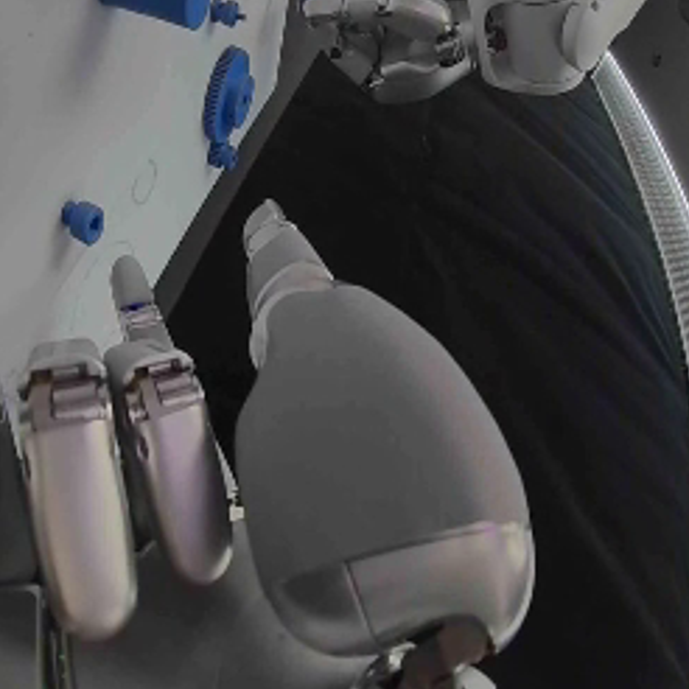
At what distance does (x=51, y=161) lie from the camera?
0.310 ft

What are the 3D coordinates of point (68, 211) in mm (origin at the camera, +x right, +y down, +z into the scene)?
(-99, -38, 108)

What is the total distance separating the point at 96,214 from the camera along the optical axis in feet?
0.369

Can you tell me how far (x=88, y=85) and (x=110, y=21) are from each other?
21 millimetres

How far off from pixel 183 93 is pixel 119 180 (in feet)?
0.224

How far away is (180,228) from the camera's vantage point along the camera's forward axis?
0.871 feet

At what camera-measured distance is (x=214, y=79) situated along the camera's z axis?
8.48 inches

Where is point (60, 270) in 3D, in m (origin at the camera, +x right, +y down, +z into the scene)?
(-0.114, -0.023, 0.121)

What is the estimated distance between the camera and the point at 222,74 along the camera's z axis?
0.215 m

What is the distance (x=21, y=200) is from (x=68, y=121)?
2.9 centimetres

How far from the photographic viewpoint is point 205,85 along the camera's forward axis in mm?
214

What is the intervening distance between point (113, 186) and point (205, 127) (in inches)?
4.32

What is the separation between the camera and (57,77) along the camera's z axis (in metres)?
0.082

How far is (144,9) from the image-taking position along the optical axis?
85 millimetres

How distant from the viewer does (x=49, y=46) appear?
0.073 meters

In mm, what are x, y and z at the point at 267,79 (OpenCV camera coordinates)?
(-72, -222, 349)
